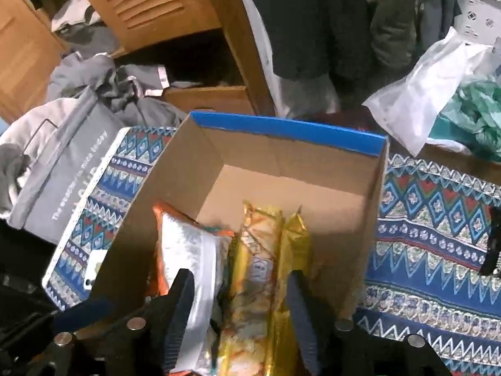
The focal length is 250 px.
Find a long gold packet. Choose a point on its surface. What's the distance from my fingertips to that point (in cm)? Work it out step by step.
Where the fingertips would meet: at (241, 283), depth ≈ 12.9 cm
Long gold packet: at (254, 317), depth ≈ 20.4 cm
Forward = object depth - fingertip depth = 20.4 - 12.9 = 7.5 cm
Right of the fingertips ≈ 1.2 cm
Down from the fingertips ≈ 5.2 cm
Distance = √(forward² + right² + down²) = √(7.5² + 1.2² + 5.2²) = 9.2 cm
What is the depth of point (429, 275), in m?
0.210
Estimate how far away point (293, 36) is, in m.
0.379
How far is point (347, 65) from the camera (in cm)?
39.9
